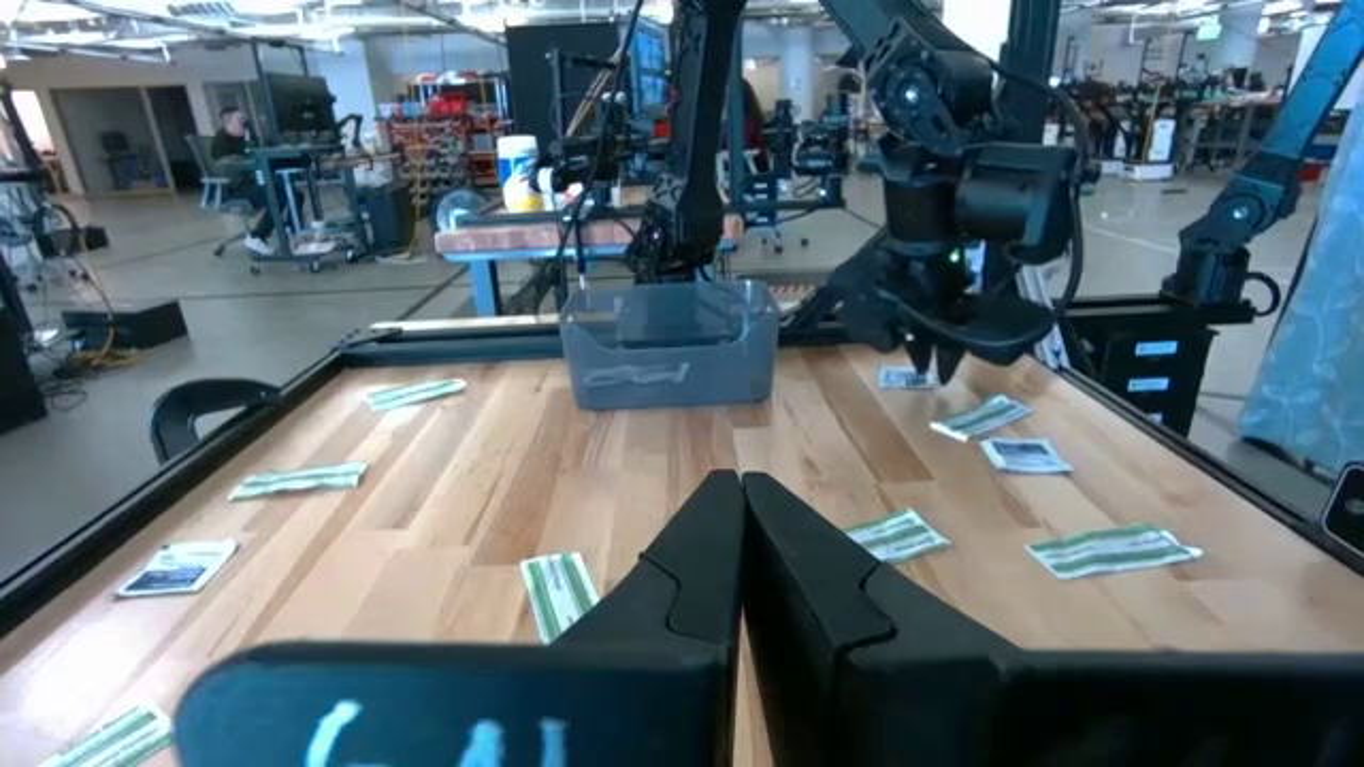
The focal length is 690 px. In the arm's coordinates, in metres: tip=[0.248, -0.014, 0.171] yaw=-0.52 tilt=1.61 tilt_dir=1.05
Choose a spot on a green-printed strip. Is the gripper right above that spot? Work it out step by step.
Green-printed strip: at (1130, 531)
Spot straight below the gripper: below the image
Offset right in the image ≈ 0.251 m
Offset up in the image ≈ 0.273 m
Image right, in the arm's axes = (cos(yaw), sin(yaw)) = (cos(-0.52), sin(-0.52)) = (0.868, -0.497)
Image up, in the arm's axes = (-sin(yaw), cos(yaw)) = (0.497, 0.868)
Move = offset right · image right + offset up · image up = 0.251 · (0.868, -0.497) + 0.273 · (0.497, 0.868) = (0.354, 0.112) m
New position = tip + move = (0.248, -0.014) + (0.354, 0.112) = (0.602, 0.098) m
Distance to move = √(0.354² + 0.112²) = 0.371 m
Lined up (within 0.02 m)? 0.371 ≥ 0.02, so no
